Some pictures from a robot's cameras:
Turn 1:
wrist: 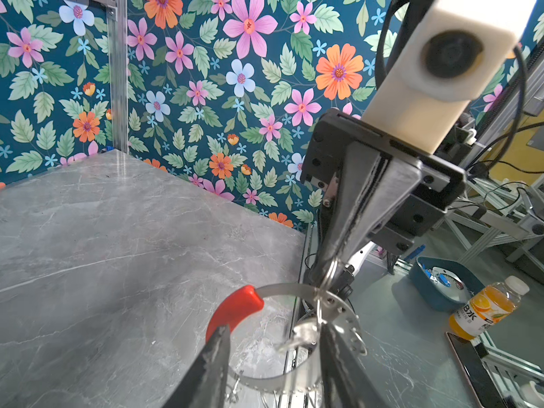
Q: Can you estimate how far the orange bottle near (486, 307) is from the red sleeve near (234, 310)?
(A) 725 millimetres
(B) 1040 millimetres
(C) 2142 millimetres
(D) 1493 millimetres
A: (A) 725 millimetres
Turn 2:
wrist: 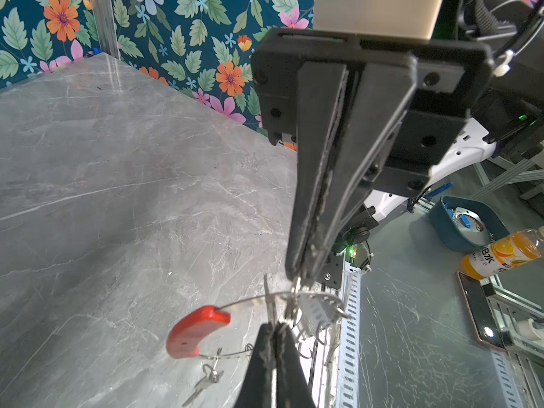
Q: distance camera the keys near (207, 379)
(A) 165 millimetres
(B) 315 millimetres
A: (B) 315 millimetres
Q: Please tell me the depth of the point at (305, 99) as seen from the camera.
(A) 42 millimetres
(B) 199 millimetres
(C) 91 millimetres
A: (C) 91 millimetres
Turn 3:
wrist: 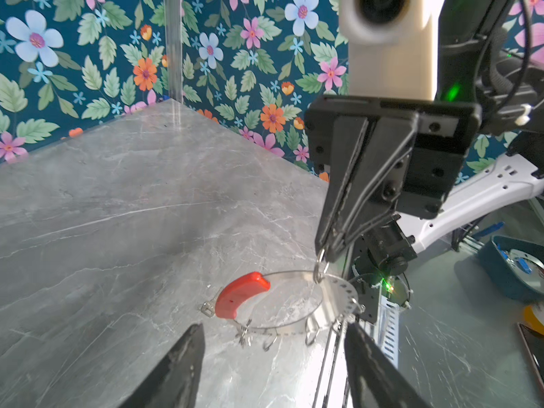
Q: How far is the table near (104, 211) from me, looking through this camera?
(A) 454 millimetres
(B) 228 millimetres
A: (A) 454 millimetres
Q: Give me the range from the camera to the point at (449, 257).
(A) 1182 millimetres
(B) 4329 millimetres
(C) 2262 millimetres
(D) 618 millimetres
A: (D) 618 millimetres
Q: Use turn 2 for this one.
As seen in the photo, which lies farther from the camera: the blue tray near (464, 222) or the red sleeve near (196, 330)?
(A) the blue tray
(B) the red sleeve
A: (A) the blue tray
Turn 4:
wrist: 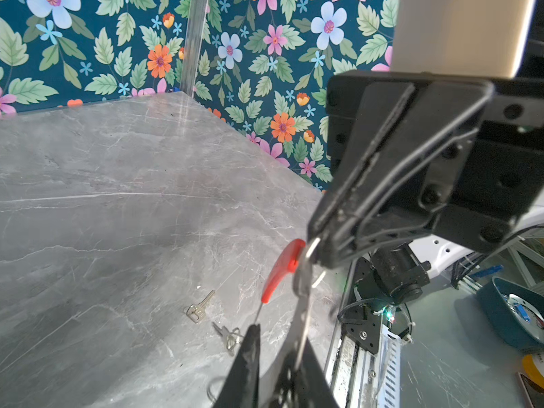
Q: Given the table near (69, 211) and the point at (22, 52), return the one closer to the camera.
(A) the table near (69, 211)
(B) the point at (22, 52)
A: (A) the table near (69, 211)
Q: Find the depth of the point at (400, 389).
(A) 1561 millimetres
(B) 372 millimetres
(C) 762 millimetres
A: (B) 372 millimetres
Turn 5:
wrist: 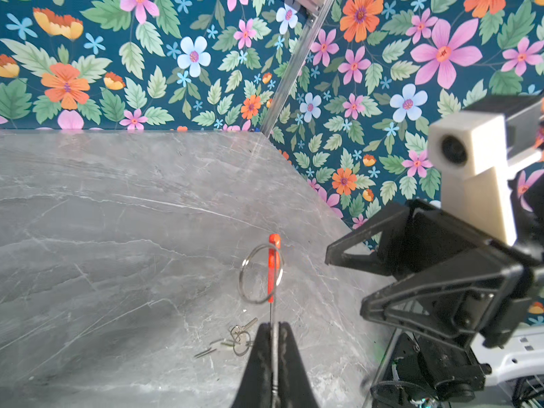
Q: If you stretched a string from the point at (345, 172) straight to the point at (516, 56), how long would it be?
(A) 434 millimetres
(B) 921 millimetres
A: (A) 434 millimetres
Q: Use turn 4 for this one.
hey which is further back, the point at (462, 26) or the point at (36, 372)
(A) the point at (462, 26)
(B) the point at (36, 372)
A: (B) the point at (36, 372)
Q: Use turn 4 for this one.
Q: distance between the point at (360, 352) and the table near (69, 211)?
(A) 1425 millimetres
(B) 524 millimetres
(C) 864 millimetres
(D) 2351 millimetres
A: (B) 524 millimetres
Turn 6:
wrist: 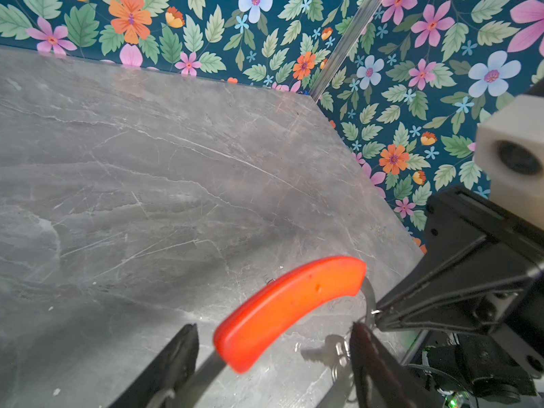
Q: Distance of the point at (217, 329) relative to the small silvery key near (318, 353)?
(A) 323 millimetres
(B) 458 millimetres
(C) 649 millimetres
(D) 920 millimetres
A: (A) 323 millimetres
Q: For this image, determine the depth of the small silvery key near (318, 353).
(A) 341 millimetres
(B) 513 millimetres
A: (A) 341 millimetres
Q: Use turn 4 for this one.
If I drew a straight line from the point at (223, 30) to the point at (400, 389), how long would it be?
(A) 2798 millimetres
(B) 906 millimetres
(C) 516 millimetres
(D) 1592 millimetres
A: (B) 906 millimetres
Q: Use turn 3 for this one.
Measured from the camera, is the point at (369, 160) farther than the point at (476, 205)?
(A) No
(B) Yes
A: (A) No
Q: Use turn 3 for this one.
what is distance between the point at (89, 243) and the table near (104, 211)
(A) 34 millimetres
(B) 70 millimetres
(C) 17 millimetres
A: (B) 70 millimetres
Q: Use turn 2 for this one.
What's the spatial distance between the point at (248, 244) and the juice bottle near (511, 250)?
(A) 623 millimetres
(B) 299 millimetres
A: (A) 623 millimetres
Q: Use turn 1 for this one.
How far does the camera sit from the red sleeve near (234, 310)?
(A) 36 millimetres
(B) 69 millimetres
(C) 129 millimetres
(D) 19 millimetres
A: (C) 129 millimetres
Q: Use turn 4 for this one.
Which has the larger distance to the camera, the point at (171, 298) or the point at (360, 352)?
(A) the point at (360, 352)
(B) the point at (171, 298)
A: (A) the point at (360, 352)
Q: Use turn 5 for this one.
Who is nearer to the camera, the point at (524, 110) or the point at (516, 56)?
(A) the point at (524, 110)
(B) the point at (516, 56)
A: (A) the point at (524, 110)
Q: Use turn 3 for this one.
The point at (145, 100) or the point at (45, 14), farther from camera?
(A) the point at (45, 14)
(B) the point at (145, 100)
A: (B) the point at (145, 100)
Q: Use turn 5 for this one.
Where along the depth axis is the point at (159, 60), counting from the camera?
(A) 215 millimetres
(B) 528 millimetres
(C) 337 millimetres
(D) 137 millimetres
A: (B) 528 millimetres
